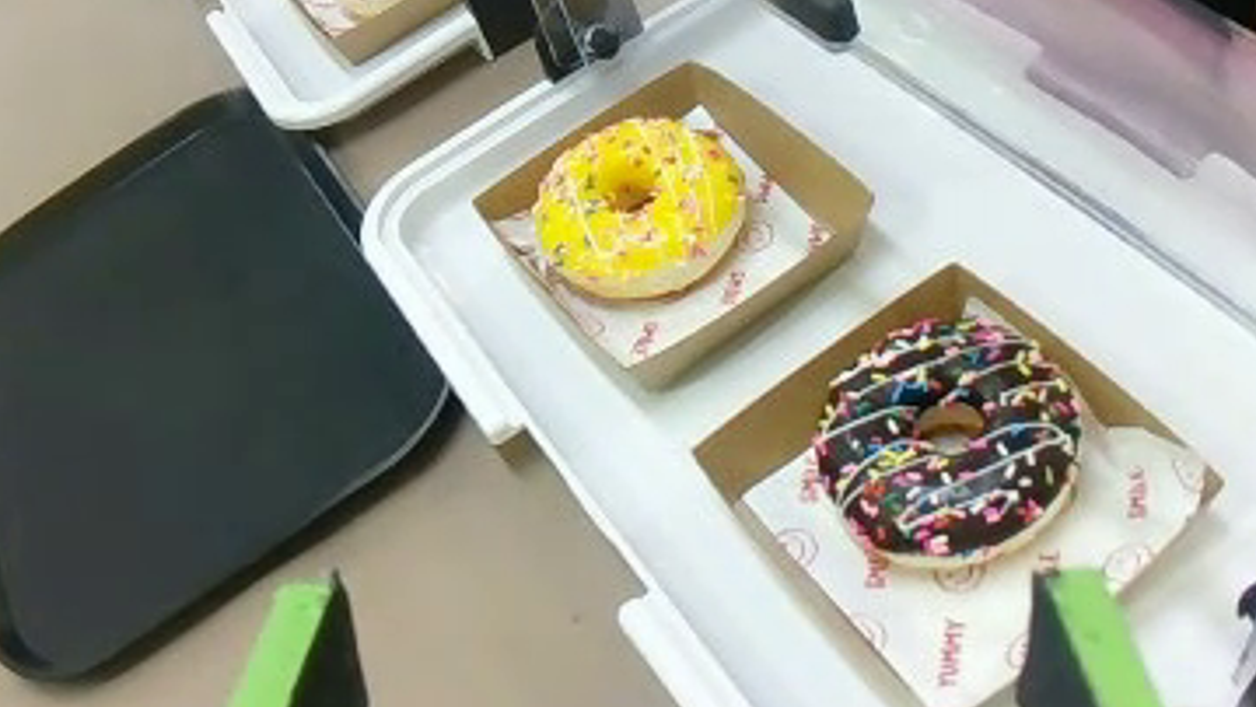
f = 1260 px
the yellow donut at (x=634, y=218) width - 92 mm.
